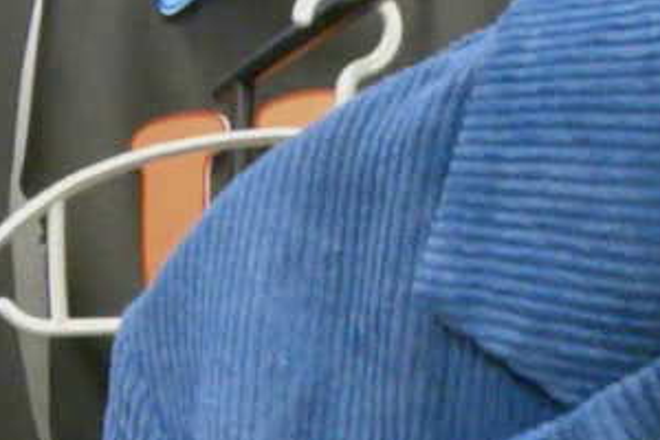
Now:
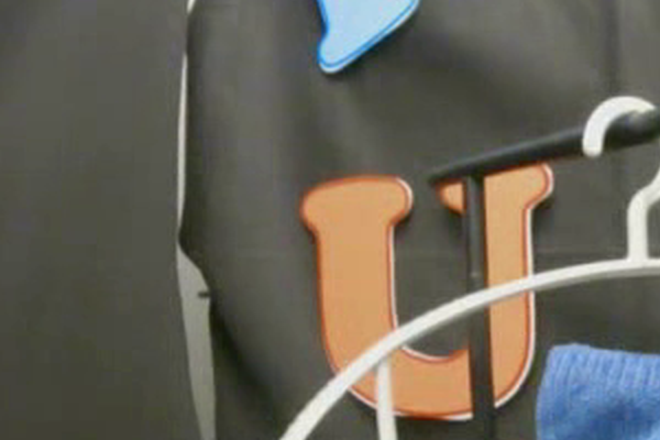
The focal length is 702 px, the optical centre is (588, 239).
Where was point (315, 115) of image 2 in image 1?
[151, 56]
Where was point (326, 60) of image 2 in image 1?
[166, 3]
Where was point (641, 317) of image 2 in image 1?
hidden
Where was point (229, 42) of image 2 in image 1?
out of view
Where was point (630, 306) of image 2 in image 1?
hidden
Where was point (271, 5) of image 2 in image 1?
out of view
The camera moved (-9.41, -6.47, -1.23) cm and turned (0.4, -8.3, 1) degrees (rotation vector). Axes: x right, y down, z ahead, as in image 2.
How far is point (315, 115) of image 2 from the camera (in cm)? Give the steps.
In image 1: (151, 56)
Lens distortion: too large to triangulate
Depth by eye: about 77.1 cm
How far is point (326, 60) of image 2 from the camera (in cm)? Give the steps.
In image 1: (166, 3)
Lens distortion: too large to triangulate
Depth by eye: about 76.4 cm
